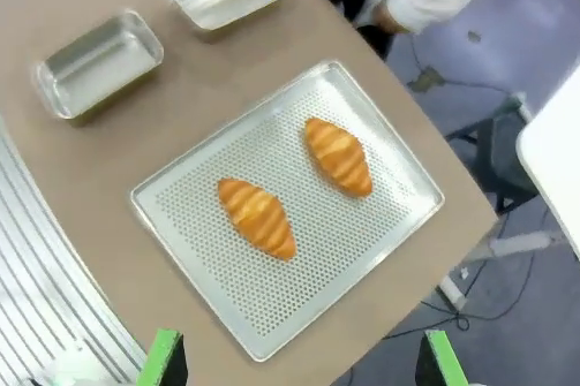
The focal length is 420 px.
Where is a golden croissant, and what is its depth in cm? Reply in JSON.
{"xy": [257, 216], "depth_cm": 56.0}
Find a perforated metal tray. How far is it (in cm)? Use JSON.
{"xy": [264, 297], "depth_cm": 59.2}
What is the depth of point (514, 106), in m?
1.778
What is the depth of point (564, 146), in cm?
80.0
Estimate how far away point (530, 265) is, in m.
1.798
